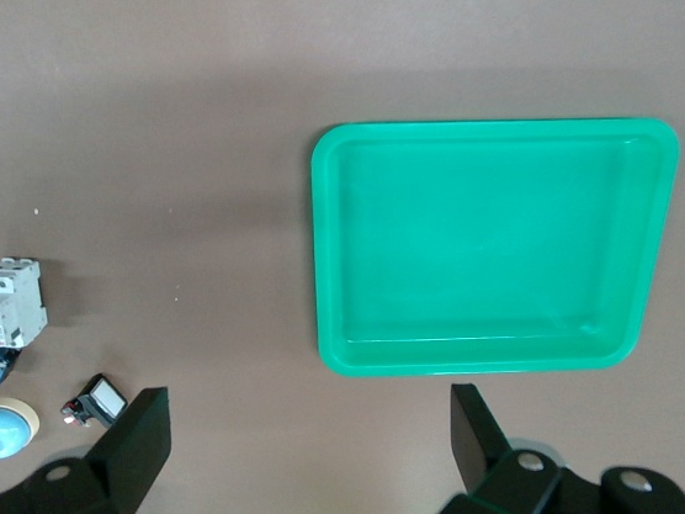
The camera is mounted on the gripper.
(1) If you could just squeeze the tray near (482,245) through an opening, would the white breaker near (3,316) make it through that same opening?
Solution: yes
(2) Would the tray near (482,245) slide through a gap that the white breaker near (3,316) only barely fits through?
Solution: no
